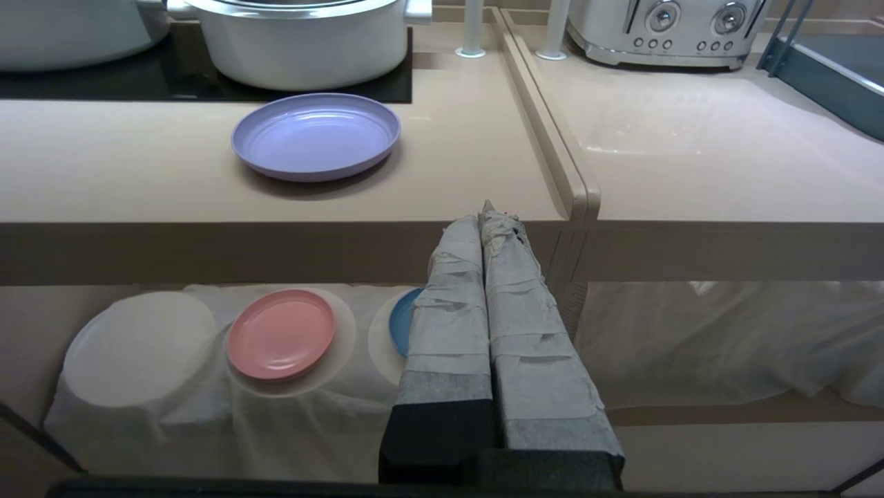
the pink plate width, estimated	19.6 cm
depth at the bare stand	80.7 cm
